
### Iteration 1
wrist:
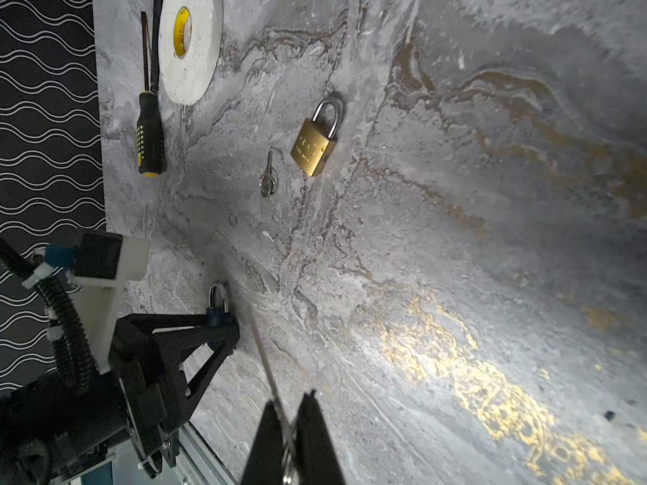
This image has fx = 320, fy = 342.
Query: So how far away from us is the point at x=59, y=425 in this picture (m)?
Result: About 0.184 m
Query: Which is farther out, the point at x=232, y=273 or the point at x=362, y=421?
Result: The point at x=232, y=273
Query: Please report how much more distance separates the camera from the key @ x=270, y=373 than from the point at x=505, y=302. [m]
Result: About 0.116 m

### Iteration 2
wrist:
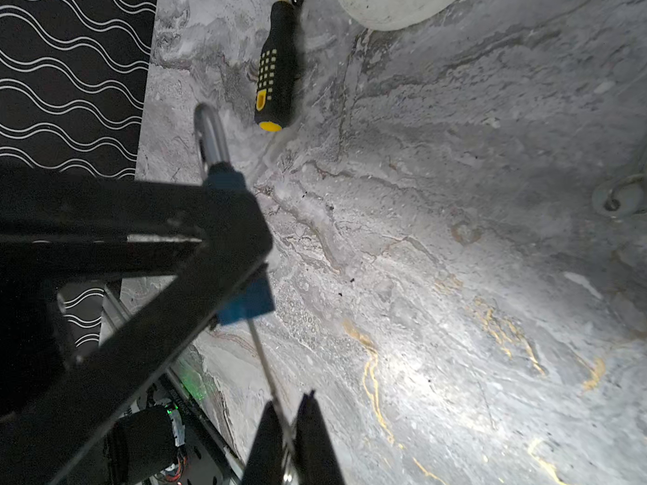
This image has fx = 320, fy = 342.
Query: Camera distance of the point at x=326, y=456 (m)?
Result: About 0.072 m
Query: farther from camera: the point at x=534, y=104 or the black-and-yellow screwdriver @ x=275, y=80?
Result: The black-and-yellow screwdriver @ x=275, y=80
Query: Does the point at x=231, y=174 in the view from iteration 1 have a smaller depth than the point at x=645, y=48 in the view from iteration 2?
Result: No
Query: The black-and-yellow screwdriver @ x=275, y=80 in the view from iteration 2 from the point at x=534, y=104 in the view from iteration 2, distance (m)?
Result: About 0.164 m

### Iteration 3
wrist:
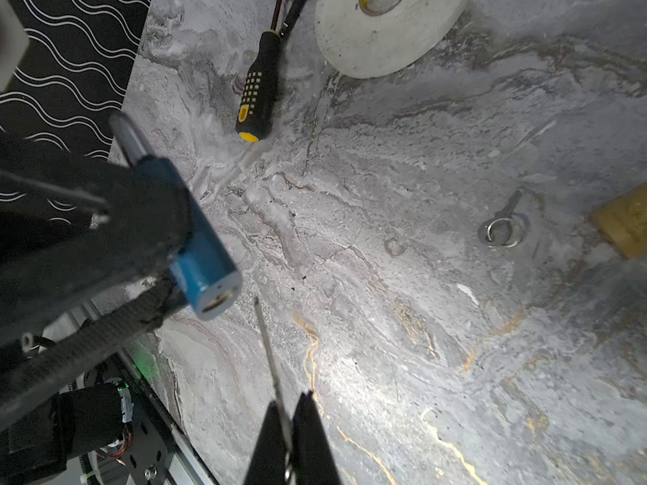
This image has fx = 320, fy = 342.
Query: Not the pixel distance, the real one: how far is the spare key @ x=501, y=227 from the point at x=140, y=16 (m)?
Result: About 0.603 m
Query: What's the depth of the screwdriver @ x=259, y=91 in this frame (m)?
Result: About 0.268 m
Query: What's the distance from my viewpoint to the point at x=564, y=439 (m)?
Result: About 0.170 m
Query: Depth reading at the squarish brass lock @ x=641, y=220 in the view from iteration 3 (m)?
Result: About 0.157 m
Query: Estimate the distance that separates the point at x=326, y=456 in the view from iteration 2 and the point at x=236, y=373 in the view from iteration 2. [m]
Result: About 0.251 m

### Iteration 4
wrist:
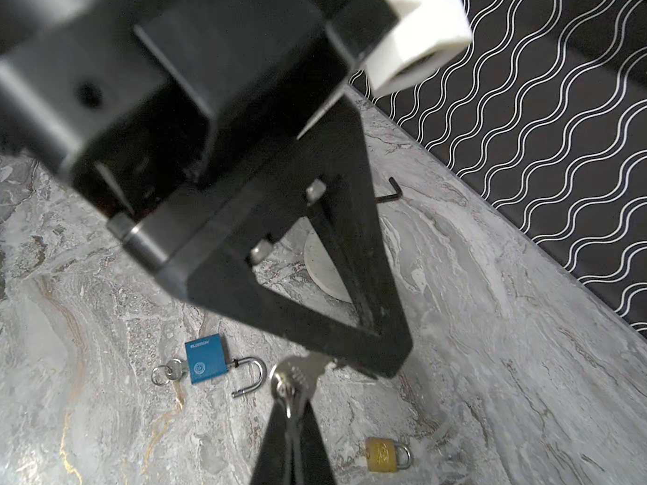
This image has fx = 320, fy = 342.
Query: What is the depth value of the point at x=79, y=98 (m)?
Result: About 0.038 m

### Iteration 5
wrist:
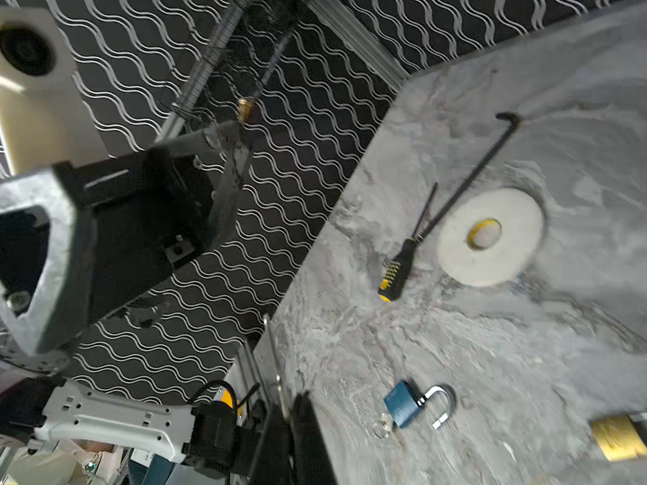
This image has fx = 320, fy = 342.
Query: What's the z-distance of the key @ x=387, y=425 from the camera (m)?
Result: About 0.391 m
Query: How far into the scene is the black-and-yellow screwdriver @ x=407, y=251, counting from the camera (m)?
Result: About 0.475 m
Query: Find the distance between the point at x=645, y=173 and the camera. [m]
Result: About 0.313 m
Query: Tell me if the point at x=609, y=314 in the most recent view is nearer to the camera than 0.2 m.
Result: No
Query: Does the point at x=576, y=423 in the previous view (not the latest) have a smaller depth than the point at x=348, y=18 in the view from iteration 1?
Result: No
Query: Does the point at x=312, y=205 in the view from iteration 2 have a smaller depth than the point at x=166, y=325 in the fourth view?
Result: Yes
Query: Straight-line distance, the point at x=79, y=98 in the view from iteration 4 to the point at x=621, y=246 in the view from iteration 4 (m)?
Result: About 0.641 m
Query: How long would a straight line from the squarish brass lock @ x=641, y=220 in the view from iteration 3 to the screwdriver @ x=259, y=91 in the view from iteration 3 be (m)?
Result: About 0.254 m
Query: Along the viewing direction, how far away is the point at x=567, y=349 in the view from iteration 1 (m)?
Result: About 0.128 m
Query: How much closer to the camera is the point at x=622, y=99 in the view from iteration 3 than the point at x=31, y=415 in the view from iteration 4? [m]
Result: 0.074 m
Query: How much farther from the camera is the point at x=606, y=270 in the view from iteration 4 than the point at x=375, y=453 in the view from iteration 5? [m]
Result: 0.126 m
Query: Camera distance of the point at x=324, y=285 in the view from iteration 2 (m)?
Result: About 0.234 m
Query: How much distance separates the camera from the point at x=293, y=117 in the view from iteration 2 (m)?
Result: About 0.254 m
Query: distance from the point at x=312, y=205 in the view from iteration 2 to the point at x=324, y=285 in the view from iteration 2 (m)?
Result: About 0.057 m
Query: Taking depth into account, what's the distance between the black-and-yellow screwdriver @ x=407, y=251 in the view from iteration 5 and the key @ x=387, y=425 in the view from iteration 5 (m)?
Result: About 0.215 m
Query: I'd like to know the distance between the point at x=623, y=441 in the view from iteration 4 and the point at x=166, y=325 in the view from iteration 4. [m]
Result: About 0.506 m
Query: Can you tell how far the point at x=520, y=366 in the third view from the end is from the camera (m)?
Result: About 0.182 m
